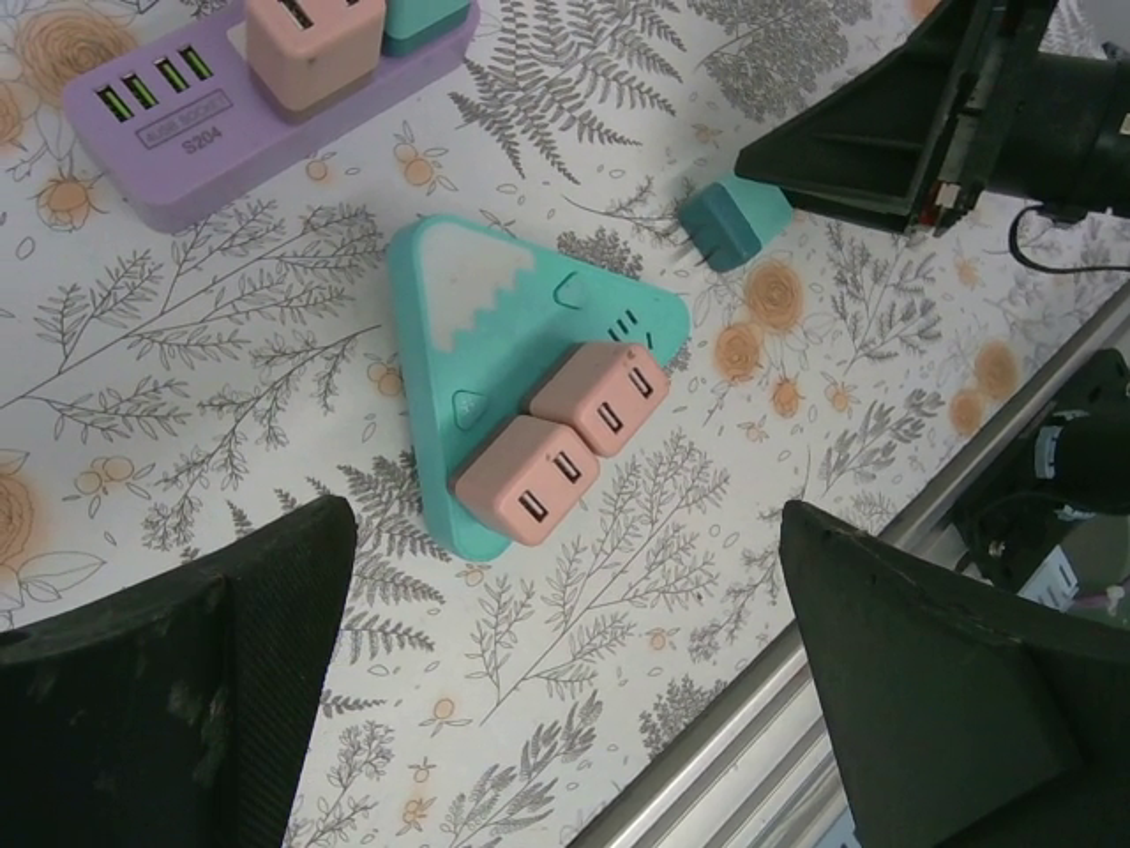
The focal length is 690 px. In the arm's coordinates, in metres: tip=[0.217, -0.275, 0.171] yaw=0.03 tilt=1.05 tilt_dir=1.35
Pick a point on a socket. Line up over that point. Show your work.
Socket: at (474, 304)
Going straight down, the gripper lands at: (434, 512)
Offset right in the image: about 0.009 m
Offset up in the image: about 0.079 m
Image right, in the arm's axes = (cos(yaw), sin(yaw)) = (cos(0.03), sin(0.03)) = (1.000, 0.030)
Image up, in the arm's axes = (-sin(yaw), cos(yaw)) = (-0.030, 1.000)
Move = offset right * image right + offset up * image up = 0.009 * (1.000, 0.030) + 0.079 * (-0.030, 1.000) = (0.007, 0.079) m
New position = tip + move = (0.217, -0.275) + (0.007, 0.079) = (0.224, -0.196) m
Distance to move = sqrt(0.007^2 + 0.079^2) = 0.079 m
Lined up before the move (within 0.02 m)? 0.079 >= 0.02, so no
